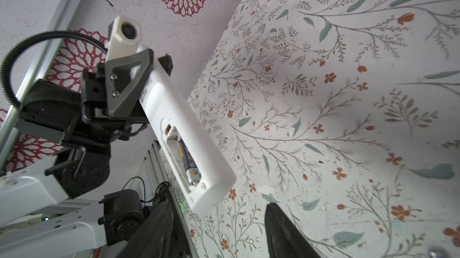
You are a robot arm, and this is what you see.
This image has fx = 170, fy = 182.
How much approach distance remains between the fingertips and the battery at (193, 176)? (in centimeters) Tell me briefly.

It's 3.4 cm.

